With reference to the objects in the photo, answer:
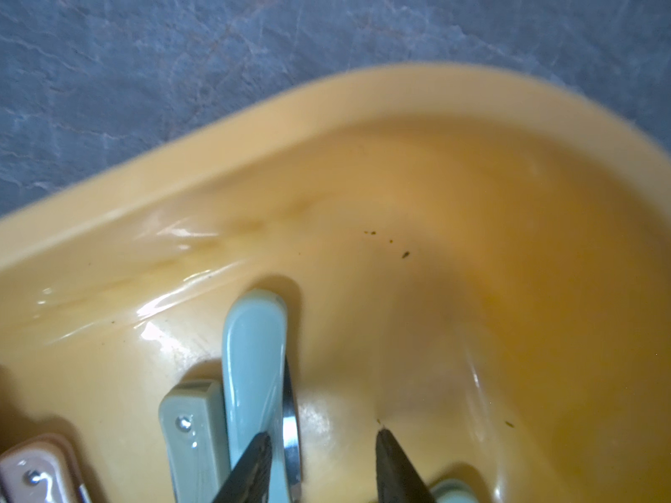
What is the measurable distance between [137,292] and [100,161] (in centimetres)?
4.7

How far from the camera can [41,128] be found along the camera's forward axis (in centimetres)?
9.7

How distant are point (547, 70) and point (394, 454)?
0.424ft

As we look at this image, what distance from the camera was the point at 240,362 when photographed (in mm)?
94

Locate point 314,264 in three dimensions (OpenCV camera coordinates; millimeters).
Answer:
(-8, 4, 101)

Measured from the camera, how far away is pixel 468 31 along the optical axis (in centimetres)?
10.1

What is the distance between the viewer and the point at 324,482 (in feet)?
0.36

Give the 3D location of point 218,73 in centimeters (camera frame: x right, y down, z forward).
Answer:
(-4.2, -5.9, 9.8)

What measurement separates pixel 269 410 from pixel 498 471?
9.4 centimetres

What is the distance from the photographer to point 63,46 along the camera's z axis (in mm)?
94

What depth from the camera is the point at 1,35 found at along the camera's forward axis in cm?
9.2

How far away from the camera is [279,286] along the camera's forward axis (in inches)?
3.95

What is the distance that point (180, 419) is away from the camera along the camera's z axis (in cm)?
9.5

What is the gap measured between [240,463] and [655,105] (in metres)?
0.17

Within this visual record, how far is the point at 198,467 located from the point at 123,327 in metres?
0.05

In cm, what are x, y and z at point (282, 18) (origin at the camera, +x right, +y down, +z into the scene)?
(-1.9, -7.5, 9.7)

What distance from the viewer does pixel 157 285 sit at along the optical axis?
0.320ft

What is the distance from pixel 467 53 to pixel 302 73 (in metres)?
0.06
